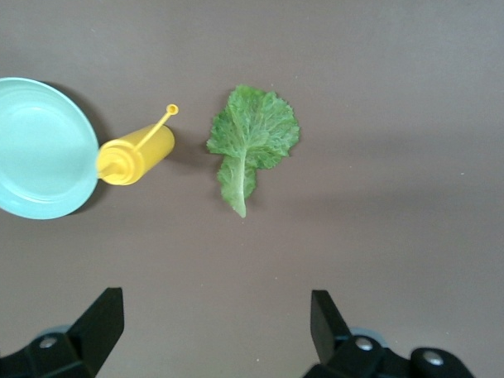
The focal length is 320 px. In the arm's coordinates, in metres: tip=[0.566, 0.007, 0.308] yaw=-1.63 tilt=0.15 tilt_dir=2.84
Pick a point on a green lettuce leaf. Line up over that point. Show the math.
Green lettuce leaf: at (256, 130)
Spot straight below the gripper: (238, 171)
Error right in the image ≈ 0.025 m
Error up in the image ≈ 0.055 m
Image right, in the arm's axes = (cos(yaw), sin(yaw)) = (cos(-1.63), sin(-1.63)) = (-0.059, -0.998)
Image up, in the arm's axes = (-sin(yaw), cos(yaw)) = (0.998, -0.059)
Move = error right × image right + error up × image up = 0.025 × (-0.059, -0.998) + 0.055 × (0.998, -0.059) = (0.053, -0.028) m
Goal = tip + move = (0.566, 0.007) + (0.053, -0.028) = (0.619, -0.021) m
Length of the move = √(0.053² + (-0.028)²) = 0.060 m
Lined up before moving (within 0.02 m)? 0.060 ≥ 0.02, so no
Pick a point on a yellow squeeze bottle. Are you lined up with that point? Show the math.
Yellow squeeze bottle: at (126, 158)
Spot straight below the gripper: (238, 171)
Error right in the image ≈ -0.103 m
Error up in the image ≈ 0.043 m
Image right, in the arm's axes = (cos(yaw), sin(yaw)) = (cos(-1.63), sin(-1.63)) = (-0.059, -0.998)
Image up, in the arm's axes = (-sin(yaw), cos(yaw)) = (0.998, -0.059)
Move = error right × image right + error up × image up = -0.103 × (-0.059, -0.998) + 0.043 × (0.998, -0.059) = (0.049, 0.100) m
Goal = tip + move = (0.566, 0.007) + (0.049, 0.100) = (0.615, 0.107) m
Length of the move = √(0.049² + 0.100²) = 0.111 m
Lined up (within 0.02 m)? 0.111 ≥ 0.02, so no
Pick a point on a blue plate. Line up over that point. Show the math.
Blue plate: at (36, 142)
Spot straight below the gripper: (238, 171)
Error right in the image ≈ -0.290 m
Error up in the image ≈ 0.040 m
Image right, in the arm's axes = (cos(yaw), sin(yaw)) = (cos(-1.63), sin(-1.63)) = (-0.059, -0.998)
Image up, in the arm's axes = (-sin(yaw), cos(yaw)) = (0.998, -0.059)
Move = error right × image right + error up × image up = -0.290 × (-0.059, -0.998) + 0.040 × (0.998, -0.059) = (0.057, 0.287) m
Goal = tip + move = (0.566, 0.007) + (0.057, 0.287) = (0.623, 0.294) m
Length of the move = √(0.057² + 0.287²) = 0.293 m
Lined up before moving (within 0.02 m)? 0.293 ≥ 0.02, so no
